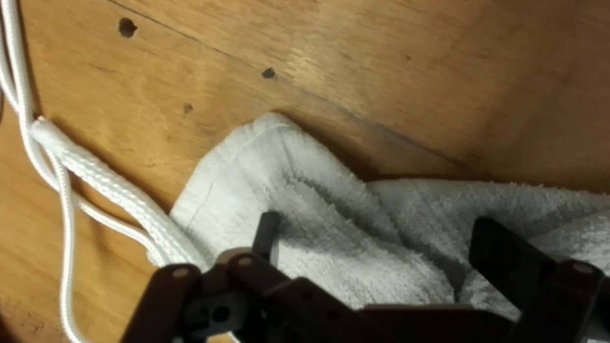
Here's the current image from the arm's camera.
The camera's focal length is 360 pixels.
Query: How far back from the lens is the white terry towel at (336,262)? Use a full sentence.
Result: From the viewpoint of this photo, the white terry towel at (336,262) is 16.0 cm away.
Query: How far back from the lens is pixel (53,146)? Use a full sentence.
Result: From the viewpoint of this photo, pixel (53,146) is 20.6 cm away.
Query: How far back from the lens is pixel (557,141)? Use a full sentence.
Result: From the viewpoint of this photo, pixel (557,141) is 14.2 cm away.
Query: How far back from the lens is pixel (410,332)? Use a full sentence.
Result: From the viewpoint of this photo, pixel (410,332) is 8.6 cm away.
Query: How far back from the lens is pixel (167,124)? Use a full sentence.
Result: From the viewpoint of this photo, pixel (167,124) is 19.0 cm away.
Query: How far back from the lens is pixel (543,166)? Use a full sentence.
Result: From the viewpoint of this photo, pixel (543,166) is 14.6 cm away.
